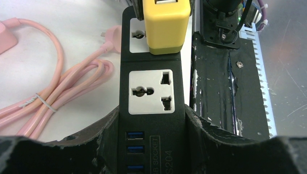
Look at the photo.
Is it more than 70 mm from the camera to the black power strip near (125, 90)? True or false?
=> True
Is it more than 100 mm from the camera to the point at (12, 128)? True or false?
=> True
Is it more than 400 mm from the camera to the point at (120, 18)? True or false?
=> False
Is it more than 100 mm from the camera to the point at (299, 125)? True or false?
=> True
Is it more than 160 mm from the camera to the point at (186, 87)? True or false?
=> True
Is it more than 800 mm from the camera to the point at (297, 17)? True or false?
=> False
